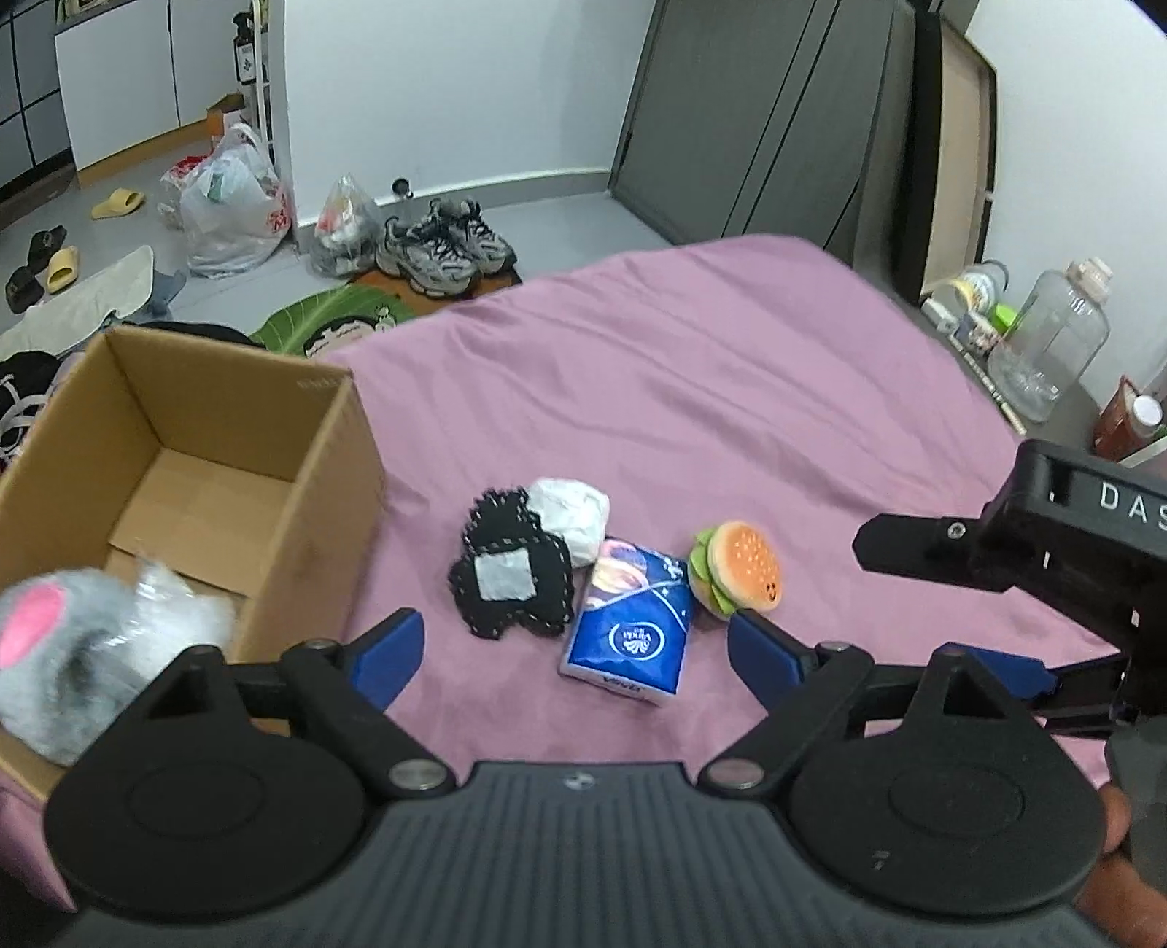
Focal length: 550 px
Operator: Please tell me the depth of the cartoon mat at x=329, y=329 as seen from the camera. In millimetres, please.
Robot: 930 mm
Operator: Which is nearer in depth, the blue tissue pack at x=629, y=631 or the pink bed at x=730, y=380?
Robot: the blue tissue pack
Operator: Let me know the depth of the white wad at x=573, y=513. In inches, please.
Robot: 10 in
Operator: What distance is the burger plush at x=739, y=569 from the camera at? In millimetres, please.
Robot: 239 mm
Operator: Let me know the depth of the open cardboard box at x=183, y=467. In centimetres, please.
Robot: 25 cm
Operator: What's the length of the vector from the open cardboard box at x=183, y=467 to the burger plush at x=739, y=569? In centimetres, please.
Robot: 30 cm
